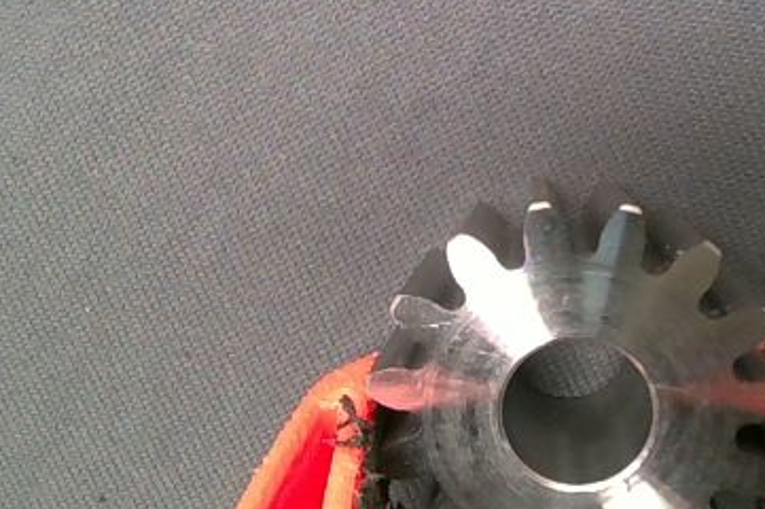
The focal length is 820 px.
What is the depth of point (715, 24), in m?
0.101
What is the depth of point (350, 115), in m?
0.106
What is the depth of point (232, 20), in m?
0.105
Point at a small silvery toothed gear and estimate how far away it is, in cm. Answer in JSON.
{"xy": [571, 376], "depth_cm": 9.4}
